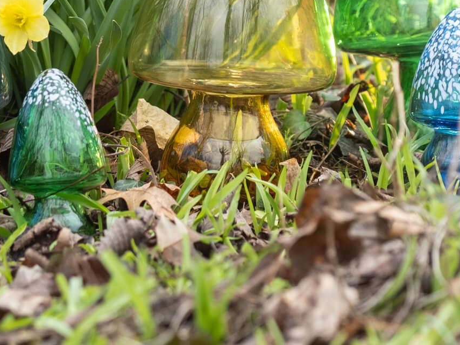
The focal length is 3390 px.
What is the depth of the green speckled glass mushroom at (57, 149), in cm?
268.1
